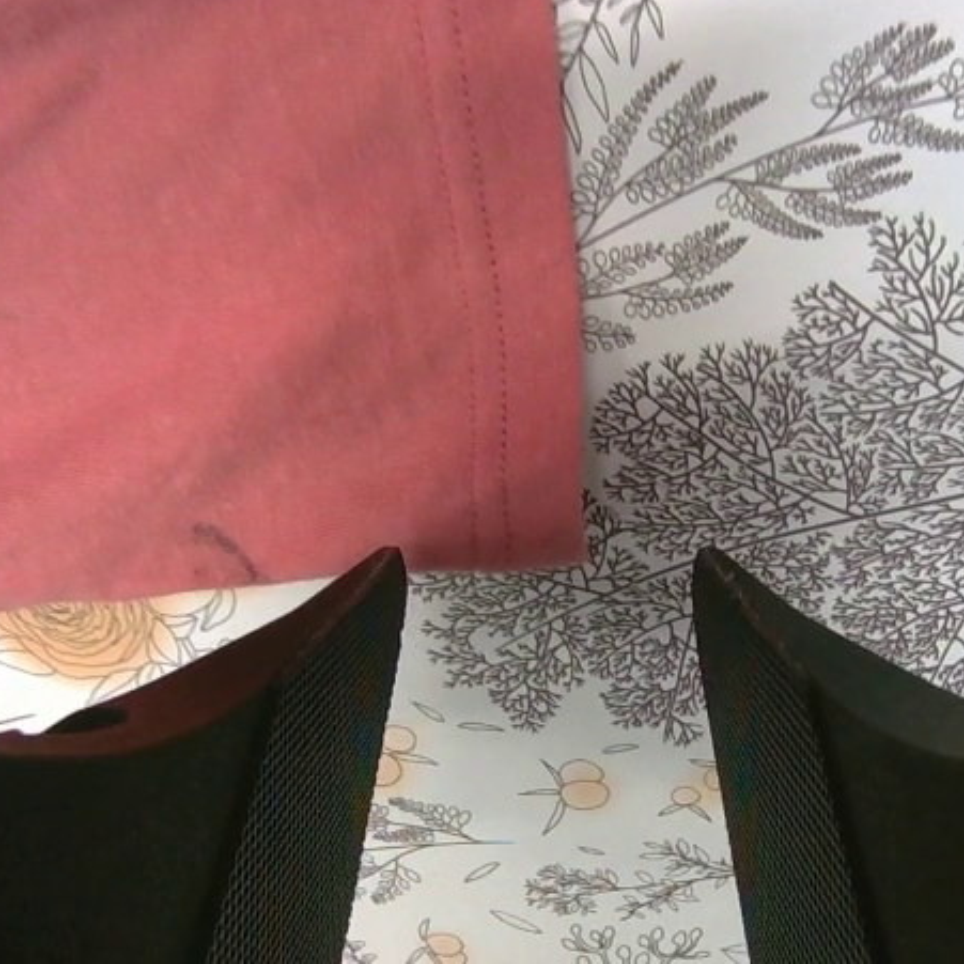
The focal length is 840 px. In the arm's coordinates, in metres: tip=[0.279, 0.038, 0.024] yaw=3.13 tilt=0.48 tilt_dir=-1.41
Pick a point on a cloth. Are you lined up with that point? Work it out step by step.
Cloth: pixel (223, 317)
Going straight down, the gripper lands at: (553, 536)
Gap right in the image: about -0.058 m
Gap up in the image: about 0.041 m
Image right, in the arm's axes = (cos(yaw), sin(yaw)) = (cos(3.13), sin(3.13)) = (-1.000, 0.012)
Image up, in the arm's axes = (-sin(yaw), cos(yaw)) = (-0.012, -1.000)
Move = gap right * image right + gap up * image up = -0.058 * (-1.000, 0.012) + 0.041 * (-0.012, -1.000) = (0.058, -0.042) m
Target = tip + move = (0.279, 0.038) + (0.058, -0.042) = (0.337, -0.004) m
Length of the move = sqrt(0.058^2 + (-0.042)^2) = 0.072 m
Lined up (within 0.02 m)? 0.072 >= 0.02, so no
